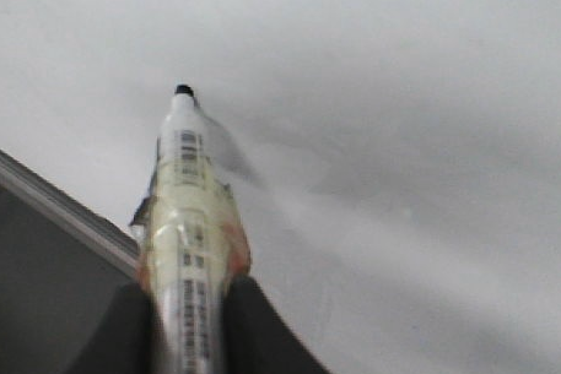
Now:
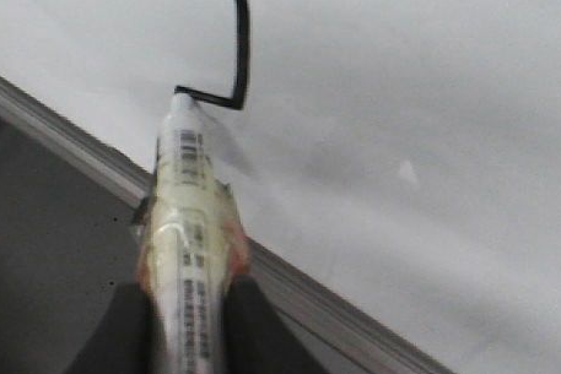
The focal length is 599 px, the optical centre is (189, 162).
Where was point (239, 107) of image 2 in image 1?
hidden
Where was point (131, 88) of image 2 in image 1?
[113, 167]
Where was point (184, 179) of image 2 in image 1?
moved
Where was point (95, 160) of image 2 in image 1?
[84, 225]
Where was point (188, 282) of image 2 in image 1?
moved
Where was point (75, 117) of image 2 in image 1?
[66, 188]
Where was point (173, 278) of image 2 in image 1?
moved
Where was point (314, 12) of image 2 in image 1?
[254, 115]
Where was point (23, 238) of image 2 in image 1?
[32, 283]
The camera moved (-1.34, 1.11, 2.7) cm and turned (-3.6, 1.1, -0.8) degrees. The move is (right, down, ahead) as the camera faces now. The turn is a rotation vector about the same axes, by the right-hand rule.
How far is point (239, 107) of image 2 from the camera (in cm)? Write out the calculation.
Same point in image 1: hidden, so can't triangulate
Depth: about 16.9 cm
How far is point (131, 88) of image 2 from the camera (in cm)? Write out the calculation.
Same point in image 1: (113, 167)
Lens distortion: small
Without the rotation = (113, 167) rotated by (3.6, -1.1, 0.8) degrees = (101, 128)
Shift in y = 128 - 88 = 40 px
Pixels from centre = 128 - 162 = -34 px
Depth = (focal length * move down - pixels from centre * move ahead) / shift = (599 * 1.11 - (-34) * 2.7) / 40 = (664.89 - (-91.8)) / 40 = 756.69 / 40 = 18.9 cm
